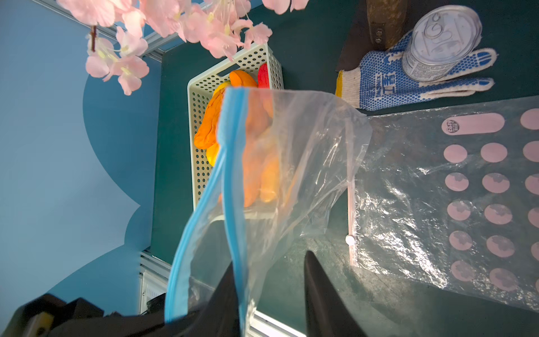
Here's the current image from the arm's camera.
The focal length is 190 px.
Q1. State whether the white basket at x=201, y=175 appears left or right of the gripper. Tell me briefly.
A1. The white basket? left.

Q2. Along the line the hand is pointing, how far ahead of the fingertips does the glove lie? Tell me briefly.
A2. Around 0.290 m forward.

Q3. Left or right: which way must the jaws travel to line up with the can? Answer in a sentence.
A3. That's right.

